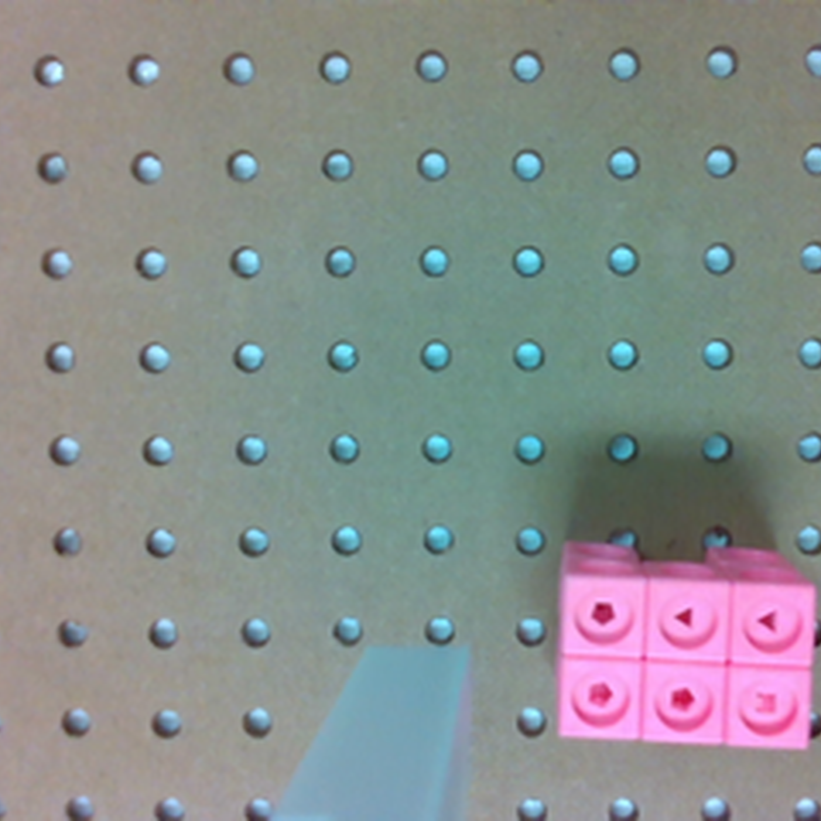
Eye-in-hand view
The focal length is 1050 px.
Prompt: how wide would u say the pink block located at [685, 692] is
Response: Edge to edge, the pink block located at [685, 692] spans 0.018 m.

